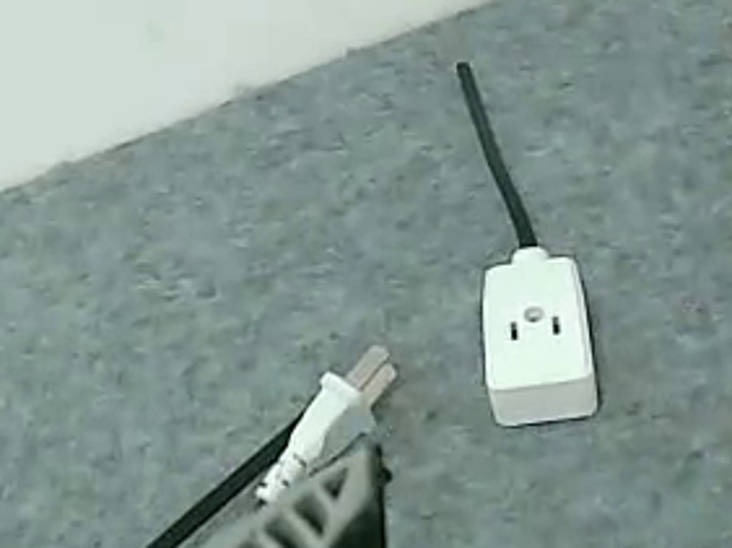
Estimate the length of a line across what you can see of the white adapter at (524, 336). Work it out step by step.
True size ≈ 2.9 cm
Opposite edges: (484, 341), (587, 329)
Apparent size = √((587 - 484)² + (341 - 329)²) = 104 px
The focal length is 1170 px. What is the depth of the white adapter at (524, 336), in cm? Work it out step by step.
Distance from the camera = focal length × true size / apparent size = 1170 × 2.9 / 104 = 32.6 cm
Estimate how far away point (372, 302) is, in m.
0.378
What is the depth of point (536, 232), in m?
0.390
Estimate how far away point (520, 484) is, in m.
0.317
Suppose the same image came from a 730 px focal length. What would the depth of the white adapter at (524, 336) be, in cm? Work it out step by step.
Distance from the camera = focal length × true size / apparent size = 730 × 2.9 / 104 = 20.4 cm
